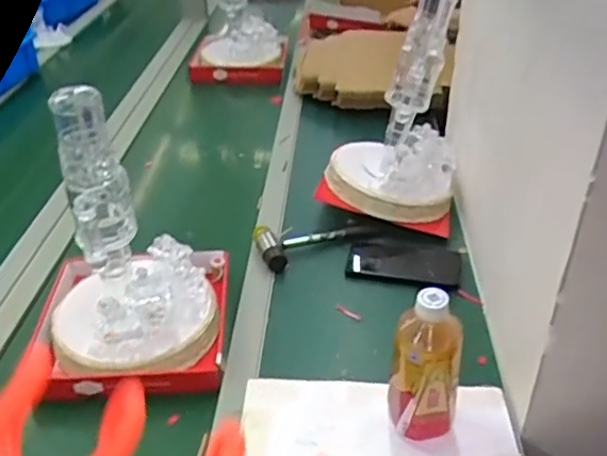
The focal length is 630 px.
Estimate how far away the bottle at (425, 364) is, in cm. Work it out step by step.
Opposite edges: (435, 287), (416, 440)
Actual size ≈ 16.3 cm
Size in pixels = √((435 - 416)² + (440 - 287)²) = 154 px
Depth = focal length × actual size / size in pixels = 630 × 16.3 / 154 = 66.7 cm
